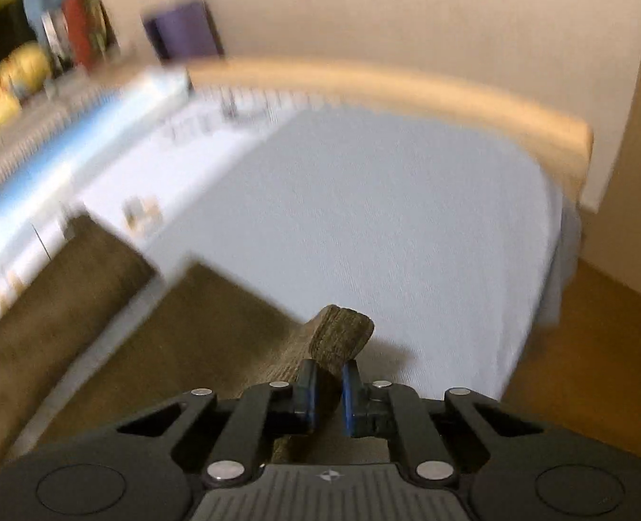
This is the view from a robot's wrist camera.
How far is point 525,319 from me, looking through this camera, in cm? Roughly 23.6 cm from the viewpoint.
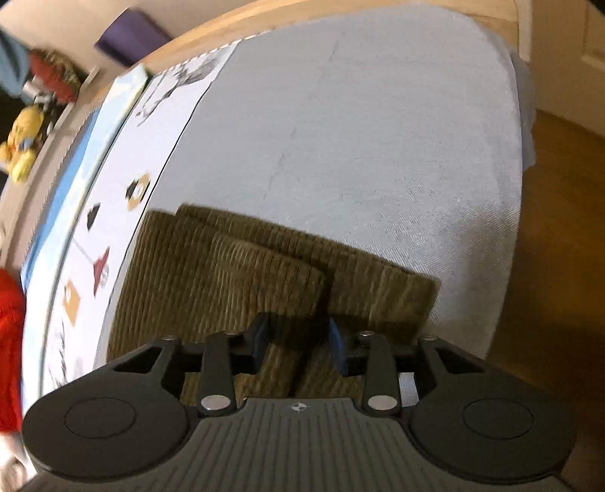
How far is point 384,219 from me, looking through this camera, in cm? Roughly 18.6 cm from the viewpoint.
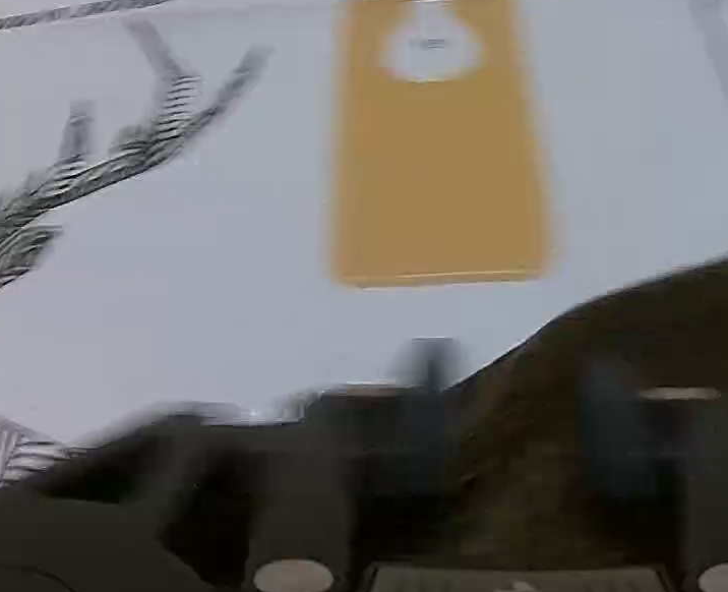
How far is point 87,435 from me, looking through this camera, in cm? Roughly 19.1 cm from the viewpoint.
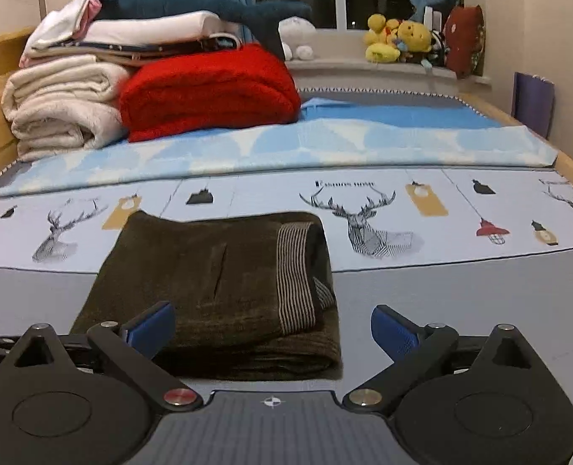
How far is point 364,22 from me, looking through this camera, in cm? Roughly 185.0 cm from the viewpoint.
